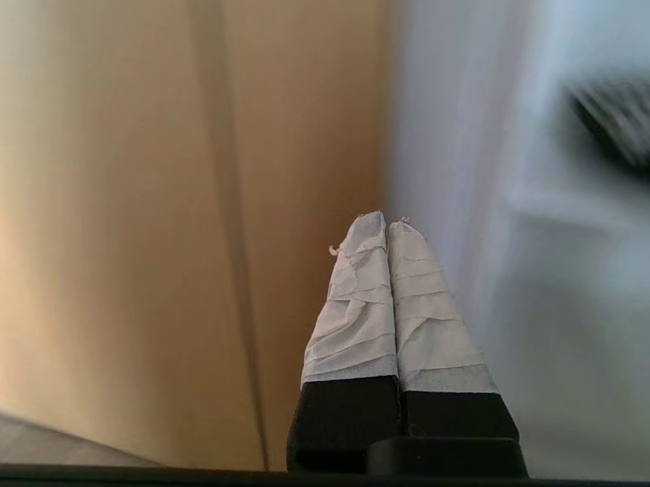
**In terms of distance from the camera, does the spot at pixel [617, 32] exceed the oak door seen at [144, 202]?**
yes

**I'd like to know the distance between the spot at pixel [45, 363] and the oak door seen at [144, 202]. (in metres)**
approx 0.429 m

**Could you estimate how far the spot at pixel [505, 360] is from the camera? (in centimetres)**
Looks like 91.1 cm.

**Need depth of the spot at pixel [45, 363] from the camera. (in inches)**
Estimated at 27.9 in.

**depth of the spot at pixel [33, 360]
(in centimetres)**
The spot at pixel [33, 360] sits about 73.0 cm away.

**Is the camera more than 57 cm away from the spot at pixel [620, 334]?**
yes

